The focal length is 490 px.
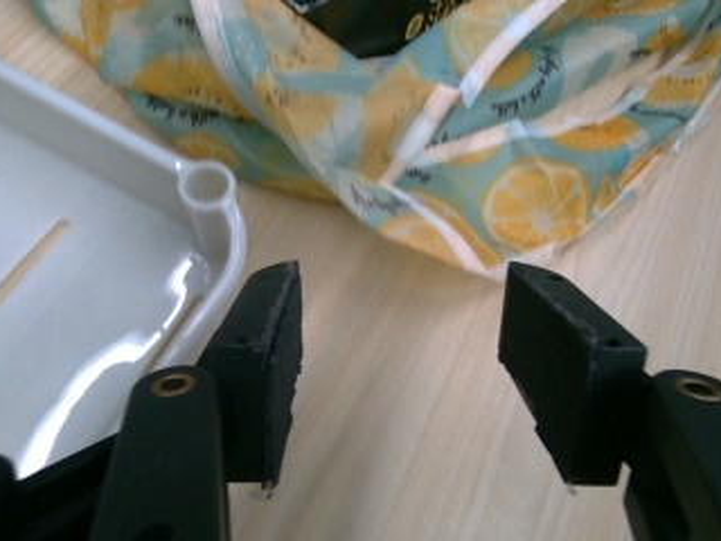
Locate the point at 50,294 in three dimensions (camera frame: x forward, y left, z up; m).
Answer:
(0.162, 0.103, -0.008)

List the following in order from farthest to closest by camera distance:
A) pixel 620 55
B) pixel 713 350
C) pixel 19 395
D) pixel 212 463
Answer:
pixel 620 55, pixel 713 350, pixel 19 395, pixel 212 463

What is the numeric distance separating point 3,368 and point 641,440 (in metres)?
0.173

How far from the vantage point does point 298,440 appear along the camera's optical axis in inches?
6.19

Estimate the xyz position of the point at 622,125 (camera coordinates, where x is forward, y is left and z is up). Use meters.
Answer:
(0.204, -0.110, 0.061)

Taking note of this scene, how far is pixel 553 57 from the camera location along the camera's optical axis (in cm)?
20.6

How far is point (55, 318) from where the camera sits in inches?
6.28

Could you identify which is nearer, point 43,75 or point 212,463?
point 212,463

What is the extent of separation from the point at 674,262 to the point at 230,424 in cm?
19.8

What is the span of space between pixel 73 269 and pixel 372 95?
0.387ft

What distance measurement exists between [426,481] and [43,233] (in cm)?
15.5

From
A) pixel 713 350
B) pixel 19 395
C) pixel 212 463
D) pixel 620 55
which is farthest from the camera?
pixel 620 55

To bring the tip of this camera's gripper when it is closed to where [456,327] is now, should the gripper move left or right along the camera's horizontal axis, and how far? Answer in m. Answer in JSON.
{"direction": "right", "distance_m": 0.025}

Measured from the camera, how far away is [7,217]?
0.169 m

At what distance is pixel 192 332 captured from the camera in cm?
12.9

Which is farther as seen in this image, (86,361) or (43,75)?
(43,75)

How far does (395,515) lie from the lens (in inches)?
6.03

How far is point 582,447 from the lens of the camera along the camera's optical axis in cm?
7.5

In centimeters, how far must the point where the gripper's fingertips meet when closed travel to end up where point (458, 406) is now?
7.1

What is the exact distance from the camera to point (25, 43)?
19.7 centimetres

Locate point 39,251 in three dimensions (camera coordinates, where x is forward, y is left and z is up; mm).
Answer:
(166, 110, 7)

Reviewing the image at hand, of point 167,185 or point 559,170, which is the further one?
point 559,170

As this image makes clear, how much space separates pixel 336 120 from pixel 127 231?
0.275 feet

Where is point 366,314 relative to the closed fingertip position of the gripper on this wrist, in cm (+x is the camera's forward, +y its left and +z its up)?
(6.2, 0.8, -0.8)

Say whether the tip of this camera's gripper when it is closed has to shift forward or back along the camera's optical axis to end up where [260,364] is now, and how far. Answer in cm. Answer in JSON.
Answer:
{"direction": "back", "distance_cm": 4.1}

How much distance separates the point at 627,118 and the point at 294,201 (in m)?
0.146

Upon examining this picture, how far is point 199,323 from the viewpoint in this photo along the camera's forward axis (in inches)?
5.14
